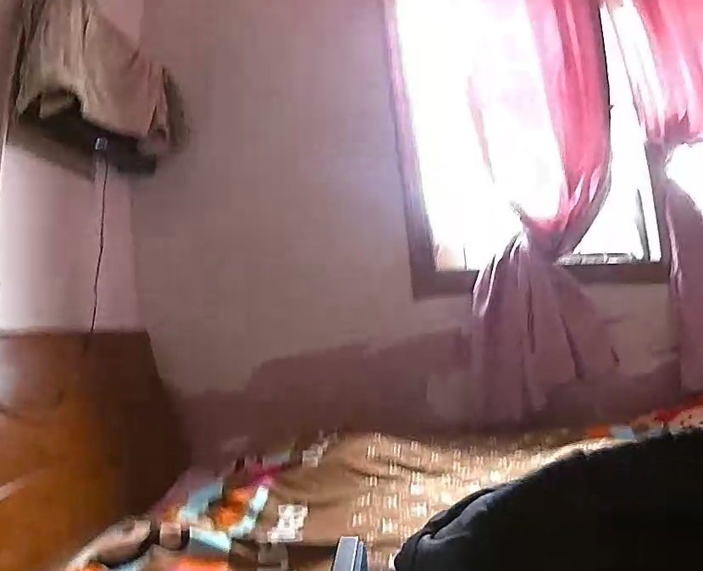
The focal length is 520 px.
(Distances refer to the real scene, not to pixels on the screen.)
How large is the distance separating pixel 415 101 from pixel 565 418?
1.148m

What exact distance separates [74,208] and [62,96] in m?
0.387

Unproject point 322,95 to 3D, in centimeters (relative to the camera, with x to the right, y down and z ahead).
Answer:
(-10.8, -66.4, 171.8)

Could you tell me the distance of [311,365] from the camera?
1.630 m

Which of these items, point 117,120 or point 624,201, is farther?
point 624,201

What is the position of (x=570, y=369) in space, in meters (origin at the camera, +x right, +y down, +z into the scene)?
(0.659, 0.234, 1.460)

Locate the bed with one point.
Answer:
(322, 500)

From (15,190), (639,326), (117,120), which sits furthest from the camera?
(639,326)

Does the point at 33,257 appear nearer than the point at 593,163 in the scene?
Yes

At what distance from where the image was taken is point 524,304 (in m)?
1.509

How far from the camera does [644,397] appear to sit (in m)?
1.484

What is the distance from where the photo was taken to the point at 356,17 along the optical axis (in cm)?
173.6

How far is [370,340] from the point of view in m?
1.621

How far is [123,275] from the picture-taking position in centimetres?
160.1

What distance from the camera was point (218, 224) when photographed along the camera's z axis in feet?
5.584

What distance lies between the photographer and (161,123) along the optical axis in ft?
5.328

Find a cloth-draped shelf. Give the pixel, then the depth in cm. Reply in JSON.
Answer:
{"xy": [85, 69], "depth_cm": 116.0}

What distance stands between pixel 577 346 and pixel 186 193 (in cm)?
136.9

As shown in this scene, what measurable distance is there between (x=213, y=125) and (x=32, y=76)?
0.806 meters
